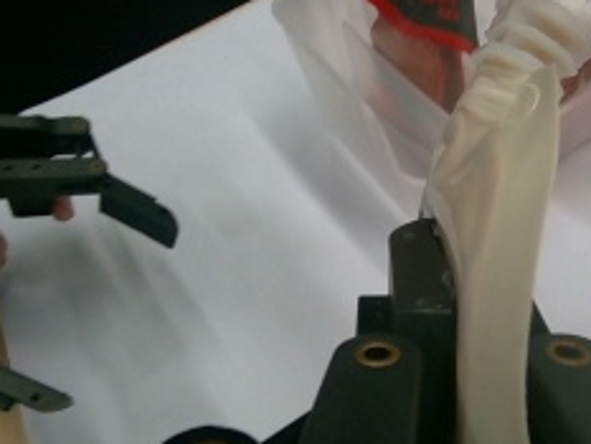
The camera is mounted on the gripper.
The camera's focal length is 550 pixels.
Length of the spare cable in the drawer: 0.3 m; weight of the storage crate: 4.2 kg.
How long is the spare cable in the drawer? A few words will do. 0.3 m long
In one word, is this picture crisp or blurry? Blurry
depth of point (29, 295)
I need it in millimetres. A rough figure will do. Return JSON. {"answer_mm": 354}
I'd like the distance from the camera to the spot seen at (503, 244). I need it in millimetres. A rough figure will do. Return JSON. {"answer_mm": 74}
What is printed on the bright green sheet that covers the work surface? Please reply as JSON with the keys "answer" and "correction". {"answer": null, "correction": "The sheet covering the surface is white, not bright green, and no printing is visible on it."}
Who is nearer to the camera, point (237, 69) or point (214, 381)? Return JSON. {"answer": "point (214, 381)"}
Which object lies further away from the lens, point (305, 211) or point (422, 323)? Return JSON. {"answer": "point (305, 211)"}
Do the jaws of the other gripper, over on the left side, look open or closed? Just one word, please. Open
